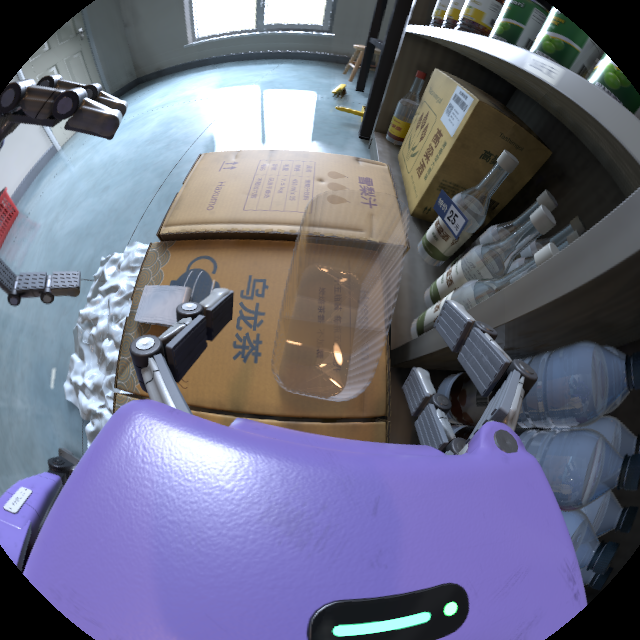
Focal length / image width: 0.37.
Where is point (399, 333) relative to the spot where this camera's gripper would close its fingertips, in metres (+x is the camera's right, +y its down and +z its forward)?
(0.131, 0.019, 0.247)

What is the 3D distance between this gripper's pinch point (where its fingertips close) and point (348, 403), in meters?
0.12

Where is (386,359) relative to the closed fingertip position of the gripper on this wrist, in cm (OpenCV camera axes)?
(6.6, 3.9, 10.3)

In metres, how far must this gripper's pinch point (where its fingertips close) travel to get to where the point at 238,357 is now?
0.13

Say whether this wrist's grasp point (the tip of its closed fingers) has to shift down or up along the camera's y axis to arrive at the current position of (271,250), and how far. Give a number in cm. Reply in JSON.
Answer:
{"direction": "up", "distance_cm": 8.9}

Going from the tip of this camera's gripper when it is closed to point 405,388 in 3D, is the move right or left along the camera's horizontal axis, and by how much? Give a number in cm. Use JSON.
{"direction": "right", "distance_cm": 5.5}

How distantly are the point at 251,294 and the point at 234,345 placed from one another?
0.196ft

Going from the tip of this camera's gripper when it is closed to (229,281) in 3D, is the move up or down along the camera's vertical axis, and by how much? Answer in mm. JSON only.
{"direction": "up", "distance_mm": 49}

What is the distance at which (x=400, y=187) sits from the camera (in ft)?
1.71

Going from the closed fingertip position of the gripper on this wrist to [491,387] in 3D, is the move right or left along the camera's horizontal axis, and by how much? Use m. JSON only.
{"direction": "right", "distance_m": 0.067}

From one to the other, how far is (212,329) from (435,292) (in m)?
0.37

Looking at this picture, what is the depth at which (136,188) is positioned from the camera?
1.781 ft

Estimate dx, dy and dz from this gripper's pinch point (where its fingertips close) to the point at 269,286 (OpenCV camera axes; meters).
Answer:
(-0.064, -0.042, 0.112)

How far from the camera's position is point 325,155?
33.5 cm

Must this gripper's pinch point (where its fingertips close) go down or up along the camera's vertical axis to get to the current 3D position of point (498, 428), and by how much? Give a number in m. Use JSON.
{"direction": "down", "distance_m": 0.021}

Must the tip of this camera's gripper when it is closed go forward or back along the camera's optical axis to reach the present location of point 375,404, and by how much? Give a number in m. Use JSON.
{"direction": "forward", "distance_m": 0.085}

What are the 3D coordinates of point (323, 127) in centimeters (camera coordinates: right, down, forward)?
(1.4, -76.5, 71.9)

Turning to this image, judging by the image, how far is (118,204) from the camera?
0.52m

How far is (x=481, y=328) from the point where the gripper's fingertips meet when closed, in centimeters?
8.8

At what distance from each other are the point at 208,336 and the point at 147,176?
0.87 m
